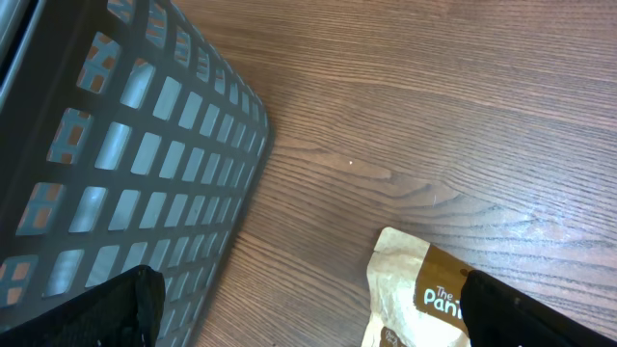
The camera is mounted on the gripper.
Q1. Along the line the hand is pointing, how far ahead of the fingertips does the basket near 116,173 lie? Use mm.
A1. approx. 82 millimetres

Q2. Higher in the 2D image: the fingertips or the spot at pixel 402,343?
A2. the fingertips

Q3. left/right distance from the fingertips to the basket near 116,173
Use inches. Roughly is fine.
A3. left 4 inches

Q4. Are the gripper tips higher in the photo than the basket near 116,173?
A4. no

